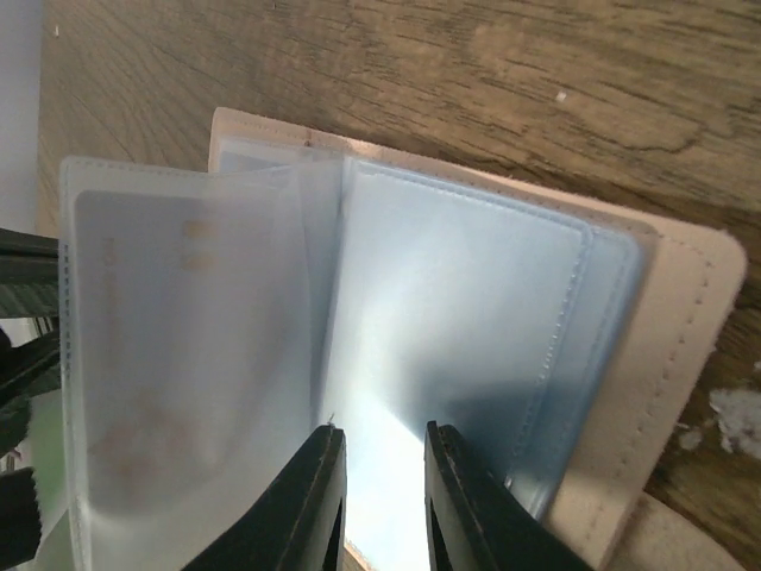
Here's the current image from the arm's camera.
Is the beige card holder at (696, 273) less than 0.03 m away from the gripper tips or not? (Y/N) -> N
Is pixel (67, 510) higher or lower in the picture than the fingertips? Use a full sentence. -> In the picture, pixel (67, 510) appears lower than the fingertips.
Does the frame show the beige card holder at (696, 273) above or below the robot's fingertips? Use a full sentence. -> The beige card holder at (696, 273) appears above the robot's fingertips in the frame.
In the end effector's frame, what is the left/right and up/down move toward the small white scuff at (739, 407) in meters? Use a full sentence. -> Relative to where the gripper currently aims, the small white scuff at (739, 407) lies 0.050 m to the right and 0.028 m up.
